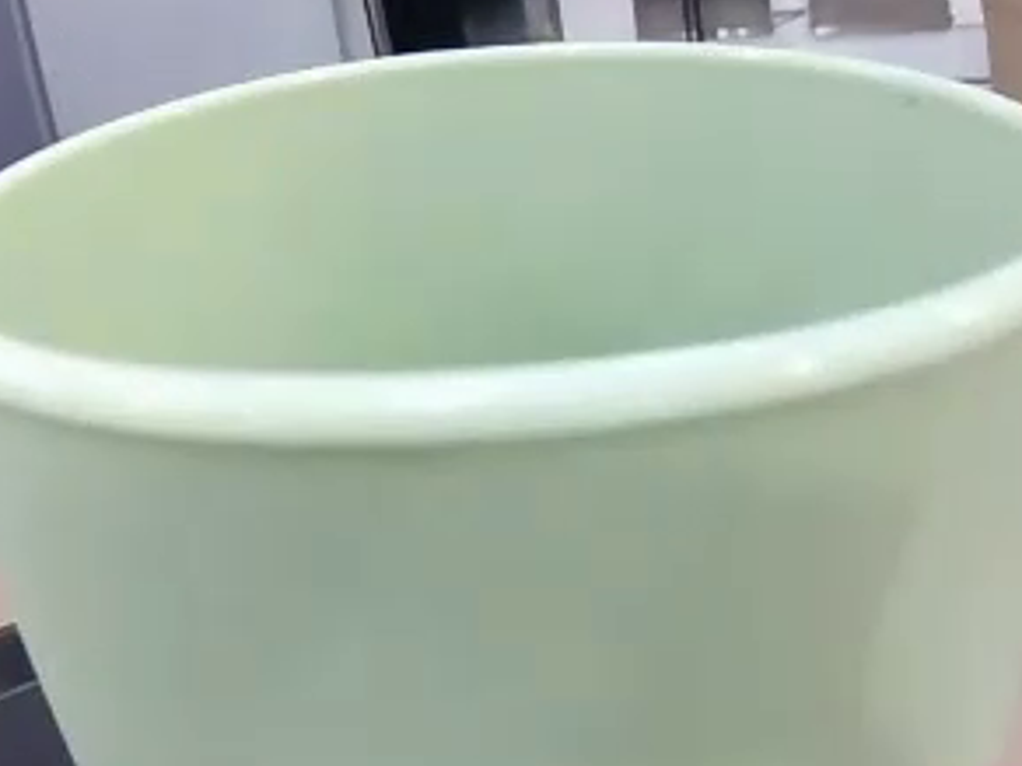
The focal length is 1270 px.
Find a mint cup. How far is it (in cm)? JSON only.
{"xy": [516, 466], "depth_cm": 5.4}
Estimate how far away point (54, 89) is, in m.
3.898
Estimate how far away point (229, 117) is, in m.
0.110
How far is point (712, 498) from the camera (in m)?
0.055
